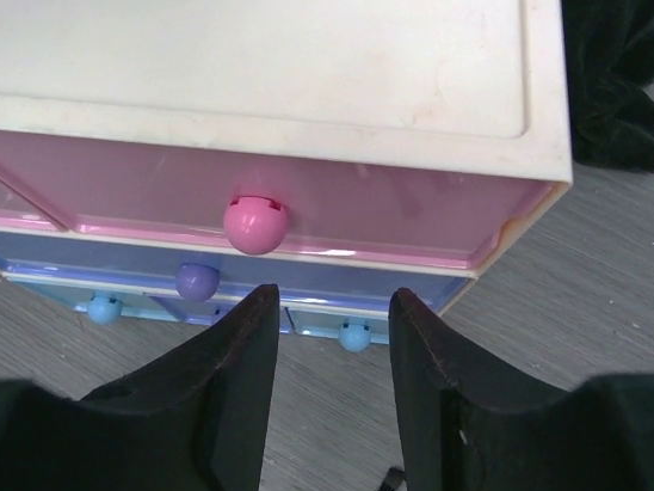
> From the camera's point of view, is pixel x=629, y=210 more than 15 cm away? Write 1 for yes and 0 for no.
1
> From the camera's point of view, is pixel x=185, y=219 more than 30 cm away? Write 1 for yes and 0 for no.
0
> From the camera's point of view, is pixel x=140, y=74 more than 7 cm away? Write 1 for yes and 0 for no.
1
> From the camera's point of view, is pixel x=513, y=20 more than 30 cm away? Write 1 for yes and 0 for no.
0
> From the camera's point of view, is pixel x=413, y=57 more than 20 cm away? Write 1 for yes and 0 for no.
0
